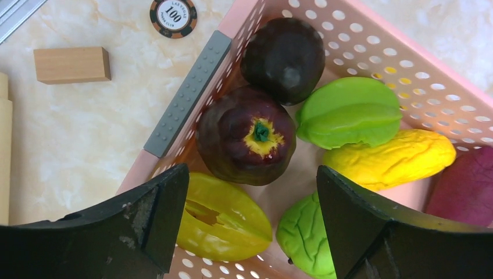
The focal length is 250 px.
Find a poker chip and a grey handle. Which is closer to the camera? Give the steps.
Poker chip: pixel (173, 13), depth ≈ 21.7 cm
Grey handle: pixel (167, 130), depth ≈ 14.1 cm
Depths: 14.1 < 21.7
Closer: grey handle
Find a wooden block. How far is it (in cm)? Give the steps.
Location: (76, 65)
Endpoints: (71, 48), (73, 82)
Size in the image = √((73 − 71)² + (82 − 48)²) = 34 px
True size ≈ 2.7 cm
Distance from the camera = focal length × true size ÷ size in the image = 250 × 2.7 ÷ 34 = 19.9 cm
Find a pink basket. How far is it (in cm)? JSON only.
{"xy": [446, 107], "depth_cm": 19.6}
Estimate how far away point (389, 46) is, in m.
0.171
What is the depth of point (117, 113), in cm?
21.4
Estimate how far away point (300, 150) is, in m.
0.238
